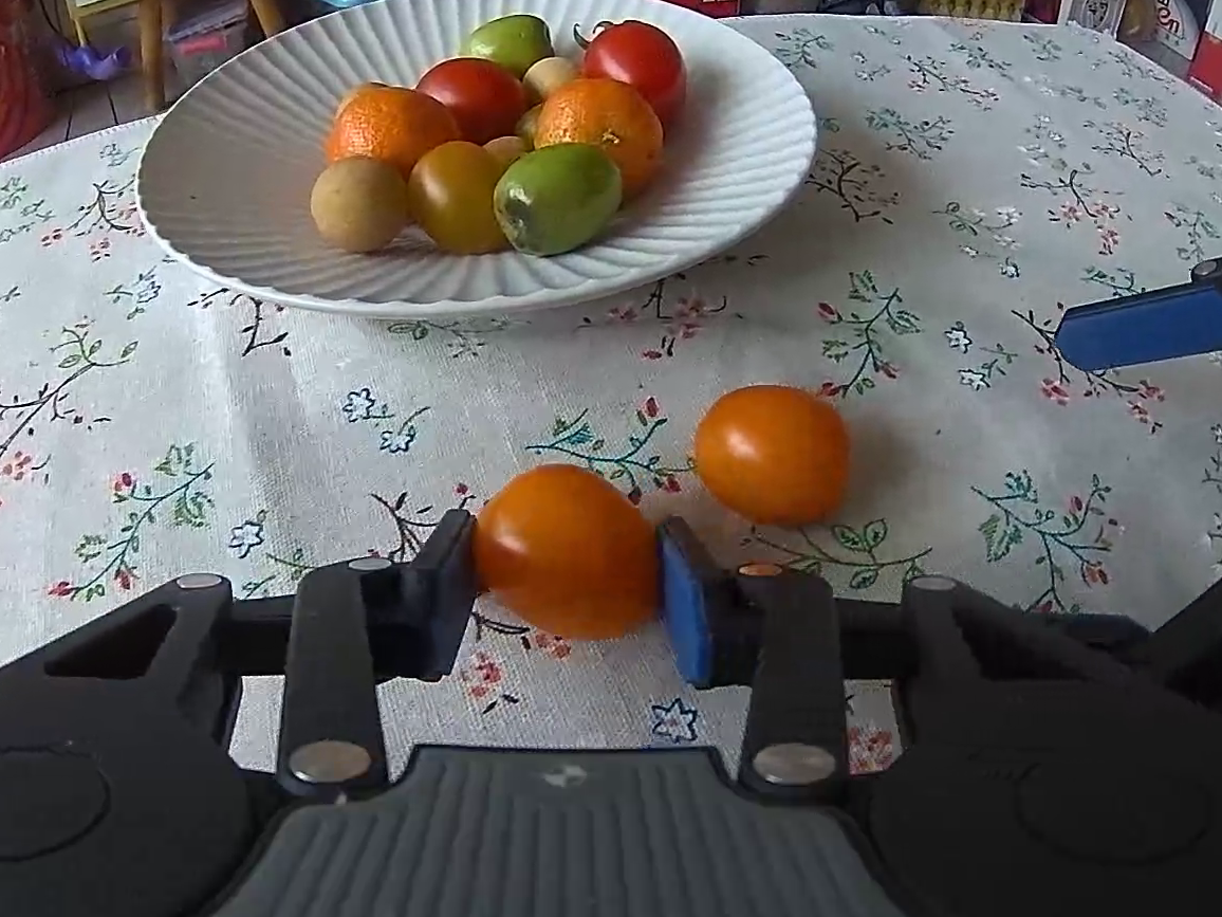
<question>If the picture were mirrored top-to-bottom, would the red tomato at (637, 54) then sit nearer the bottom edge than the small tan round fruit at (362, 212)?</question>
<answer>Yes.</answer>
<question>Which side of the small tan round fruit at (362, 212), left or right in the camera view, faces away from the red tomato at (637, 54)?</question>
<answer>Left.</answer>
